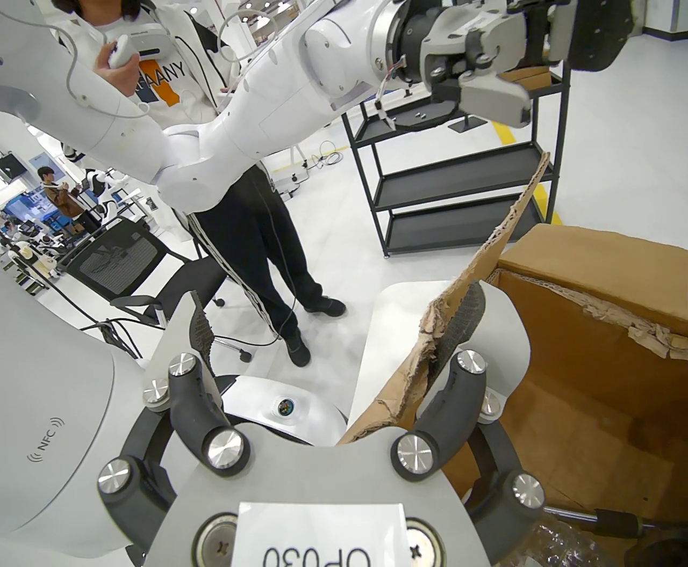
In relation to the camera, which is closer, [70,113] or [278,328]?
[70,113]

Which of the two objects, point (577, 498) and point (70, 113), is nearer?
point (577, 498)

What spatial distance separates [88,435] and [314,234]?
5.778ft

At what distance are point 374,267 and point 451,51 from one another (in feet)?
4.32

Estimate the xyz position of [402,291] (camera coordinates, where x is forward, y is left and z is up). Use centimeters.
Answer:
(45.5, -13.9, -2.6)

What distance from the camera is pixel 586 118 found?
60.77 inches

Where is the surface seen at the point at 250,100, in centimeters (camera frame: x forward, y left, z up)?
(32.0, 9.1, 22.5)

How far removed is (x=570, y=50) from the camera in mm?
162

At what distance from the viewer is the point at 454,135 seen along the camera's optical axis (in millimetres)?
2103

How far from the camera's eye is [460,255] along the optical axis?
1273mm

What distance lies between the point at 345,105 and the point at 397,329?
326 mm

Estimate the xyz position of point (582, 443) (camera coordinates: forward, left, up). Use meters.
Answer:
(0.235, -0.271, -0.171)

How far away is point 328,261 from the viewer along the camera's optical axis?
165.7 centimetres

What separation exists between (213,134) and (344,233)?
4.759 feet

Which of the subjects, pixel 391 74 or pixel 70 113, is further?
pixel 70 113

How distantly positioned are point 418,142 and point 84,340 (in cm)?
263.2

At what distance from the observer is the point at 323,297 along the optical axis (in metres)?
1.29

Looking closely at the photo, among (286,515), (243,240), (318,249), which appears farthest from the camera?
(318,249)

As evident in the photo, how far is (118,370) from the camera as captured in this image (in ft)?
1.01

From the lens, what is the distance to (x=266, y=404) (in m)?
0.80

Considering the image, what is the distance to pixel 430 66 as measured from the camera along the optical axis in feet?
0.62

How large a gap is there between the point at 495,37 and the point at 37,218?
474.4cm

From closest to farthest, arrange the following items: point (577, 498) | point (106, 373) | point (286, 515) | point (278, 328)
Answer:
point (286, 515), point (577, 498), point (106, 373), point (278, 328)
